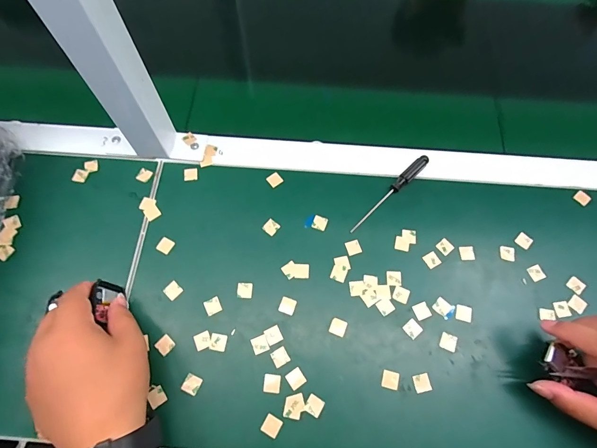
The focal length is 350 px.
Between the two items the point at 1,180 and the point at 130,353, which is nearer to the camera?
the point at 130,353

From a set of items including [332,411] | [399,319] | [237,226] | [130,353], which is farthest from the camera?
[237,226]

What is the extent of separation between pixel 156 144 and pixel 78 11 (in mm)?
160

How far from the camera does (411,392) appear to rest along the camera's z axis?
334mm

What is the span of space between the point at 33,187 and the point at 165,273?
0.658ft

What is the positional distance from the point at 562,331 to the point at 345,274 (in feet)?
0.644

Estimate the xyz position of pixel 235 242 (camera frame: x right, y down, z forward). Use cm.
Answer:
(-7.0, 2.0, 38.9)

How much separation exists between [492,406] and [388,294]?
138 millimetres

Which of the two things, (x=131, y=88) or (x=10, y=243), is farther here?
(x=10, y=243)

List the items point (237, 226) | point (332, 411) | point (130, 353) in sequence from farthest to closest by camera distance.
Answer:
1. point (237, 226)
2. point (332, 411)
3. point (130, 353)

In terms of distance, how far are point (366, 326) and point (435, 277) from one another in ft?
0.307

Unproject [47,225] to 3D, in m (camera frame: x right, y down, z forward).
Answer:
(-0.288, 0.002, 0.400)

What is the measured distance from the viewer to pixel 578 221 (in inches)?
16.08

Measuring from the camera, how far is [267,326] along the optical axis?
1.165 feet

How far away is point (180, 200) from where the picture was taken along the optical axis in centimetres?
40.8

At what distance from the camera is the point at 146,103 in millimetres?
355

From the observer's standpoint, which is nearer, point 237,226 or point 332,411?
point 332,411

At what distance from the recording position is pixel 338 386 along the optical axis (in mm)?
334

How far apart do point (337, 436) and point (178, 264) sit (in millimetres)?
232

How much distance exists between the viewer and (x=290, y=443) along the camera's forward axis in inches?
12.44

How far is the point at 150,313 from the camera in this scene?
14.19 inches

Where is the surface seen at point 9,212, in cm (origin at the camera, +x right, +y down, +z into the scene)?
(-33.1, -1.3, 39.8)

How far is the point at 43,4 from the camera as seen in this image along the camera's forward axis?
0.253 metres
